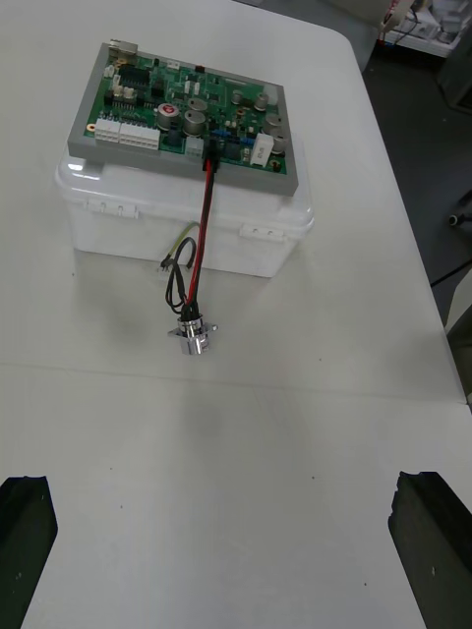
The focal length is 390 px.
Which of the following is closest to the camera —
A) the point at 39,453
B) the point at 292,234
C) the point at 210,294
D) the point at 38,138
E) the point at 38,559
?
the point at 38,559

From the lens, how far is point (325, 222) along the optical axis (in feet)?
1.805

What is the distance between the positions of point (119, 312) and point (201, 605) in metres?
0.267

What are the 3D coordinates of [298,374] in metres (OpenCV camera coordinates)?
(0.070, 0.066, 0.414)

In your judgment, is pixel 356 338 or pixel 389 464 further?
pixel 356 338

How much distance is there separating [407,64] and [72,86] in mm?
2755

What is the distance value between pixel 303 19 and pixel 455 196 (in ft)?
3.584

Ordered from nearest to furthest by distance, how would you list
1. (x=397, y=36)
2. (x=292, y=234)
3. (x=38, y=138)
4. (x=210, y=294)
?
(x=292, y=234) < (x=210, y=294) < (x=38, y=138) < (x=397, y=36)

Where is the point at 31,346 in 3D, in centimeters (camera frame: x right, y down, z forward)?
(-18.9, 3.1, 36.1)

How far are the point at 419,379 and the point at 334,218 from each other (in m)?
0.253

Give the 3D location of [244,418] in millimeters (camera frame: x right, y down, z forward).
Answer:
(11, 102, 375)

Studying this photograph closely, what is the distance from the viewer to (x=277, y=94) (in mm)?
399

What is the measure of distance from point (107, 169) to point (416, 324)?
40.4 centimetres

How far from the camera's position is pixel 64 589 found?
0.277 m

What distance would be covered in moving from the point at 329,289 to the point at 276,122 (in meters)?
0.217

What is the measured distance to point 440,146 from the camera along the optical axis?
2.098m

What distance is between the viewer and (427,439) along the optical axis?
41.2cm

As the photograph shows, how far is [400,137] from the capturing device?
2.050 m

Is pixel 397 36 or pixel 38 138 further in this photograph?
pixel 397 36

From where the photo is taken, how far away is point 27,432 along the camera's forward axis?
0.323 metres

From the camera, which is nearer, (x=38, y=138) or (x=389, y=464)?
(x=389, y=464)

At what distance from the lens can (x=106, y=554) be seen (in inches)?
11.55

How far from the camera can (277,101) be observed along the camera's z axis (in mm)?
394
